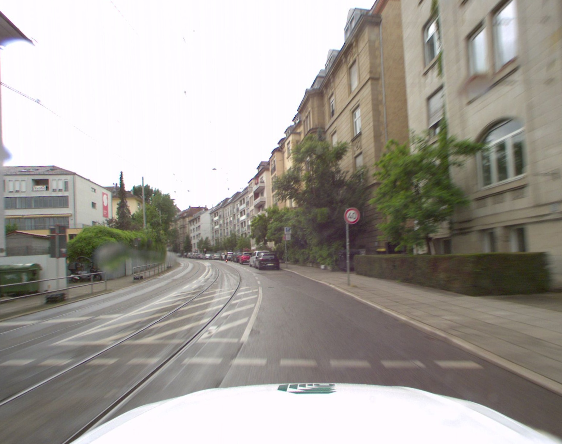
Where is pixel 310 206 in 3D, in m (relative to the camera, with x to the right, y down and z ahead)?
(2.18, -1.04, 24.61)

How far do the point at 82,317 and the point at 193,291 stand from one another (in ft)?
19.8

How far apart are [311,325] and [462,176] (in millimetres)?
9615

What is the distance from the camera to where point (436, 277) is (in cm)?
1069

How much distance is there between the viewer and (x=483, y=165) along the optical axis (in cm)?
1282

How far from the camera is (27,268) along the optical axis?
1590 centimetres

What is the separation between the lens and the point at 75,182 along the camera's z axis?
209 ft

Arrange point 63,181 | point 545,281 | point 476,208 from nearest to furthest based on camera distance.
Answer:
point 545,281
point 476,208
point 63,181

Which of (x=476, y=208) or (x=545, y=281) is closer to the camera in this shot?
(x=545, y=281)

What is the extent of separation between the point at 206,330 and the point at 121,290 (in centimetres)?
1416

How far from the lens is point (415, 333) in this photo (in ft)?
19.9

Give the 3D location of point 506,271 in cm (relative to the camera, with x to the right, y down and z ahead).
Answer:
(593, 128, 872)

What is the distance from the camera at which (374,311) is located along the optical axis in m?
8.37

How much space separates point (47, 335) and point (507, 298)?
446 inches

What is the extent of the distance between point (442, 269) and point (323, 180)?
1610 centimetres

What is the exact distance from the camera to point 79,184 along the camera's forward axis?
64.7 m

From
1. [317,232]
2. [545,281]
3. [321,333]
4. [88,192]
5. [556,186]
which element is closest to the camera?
[321,333]

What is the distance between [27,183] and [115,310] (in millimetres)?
63797

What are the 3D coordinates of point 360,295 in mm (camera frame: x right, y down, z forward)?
(2595, 2350, 11019)

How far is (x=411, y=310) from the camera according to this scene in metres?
7.97

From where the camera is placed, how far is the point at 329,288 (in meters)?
14.0

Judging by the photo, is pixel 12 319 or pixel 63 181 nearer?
pixel 12 319

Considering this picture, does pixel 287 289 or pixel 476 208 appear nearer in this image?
pixel 476 208
